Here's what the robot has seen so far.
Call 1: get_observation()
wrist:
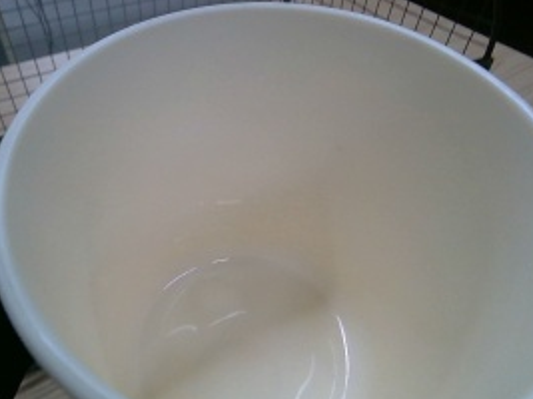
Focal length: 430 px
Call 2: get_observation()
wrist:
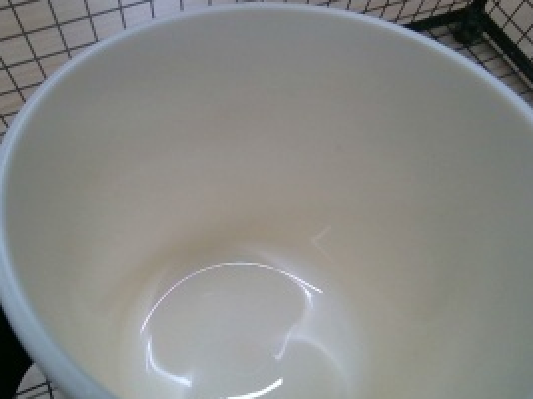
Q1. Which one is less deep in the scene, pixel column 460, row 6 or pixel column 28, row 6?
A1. pixel column 28, row 6

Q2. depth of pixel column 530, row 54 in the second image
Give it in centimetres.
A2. 27.4 cm

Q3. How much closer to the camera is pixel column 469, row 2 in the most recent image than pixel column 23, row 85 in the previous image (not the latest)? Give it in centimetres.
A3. 12.0 cm

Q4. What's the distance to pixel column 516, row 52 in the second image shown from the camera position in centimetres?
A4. 26.7 cm

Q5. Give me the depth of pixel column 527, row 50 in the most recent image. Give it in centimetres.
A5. 27.5 cm

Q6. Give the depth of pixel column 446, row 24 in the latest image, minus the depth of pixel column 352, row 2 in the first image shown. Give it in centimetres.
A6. -31.1 cm

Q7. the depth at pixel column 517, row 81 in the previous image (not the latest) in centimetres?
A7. 46.4 cm

